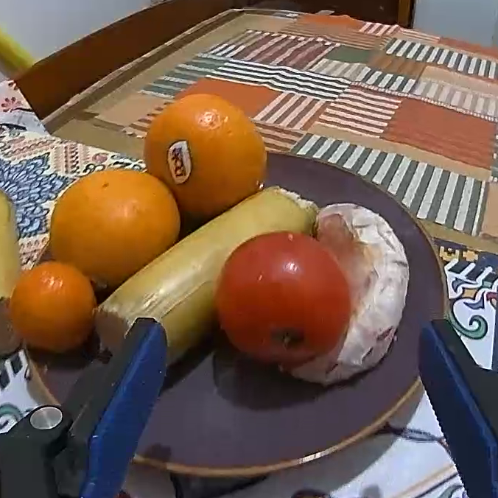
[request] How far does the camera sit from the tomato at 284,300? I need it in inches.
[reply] roughly 5.8 in
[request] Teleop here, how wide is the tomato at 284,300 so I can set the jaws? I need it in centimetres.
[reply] roughly 4.7 cm
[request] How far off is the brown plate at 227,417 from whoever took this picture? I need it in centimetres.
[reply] roughly 15.9 cm
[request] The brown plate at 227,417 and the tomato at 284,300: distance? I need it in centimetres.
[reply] roughly 5.3 cm
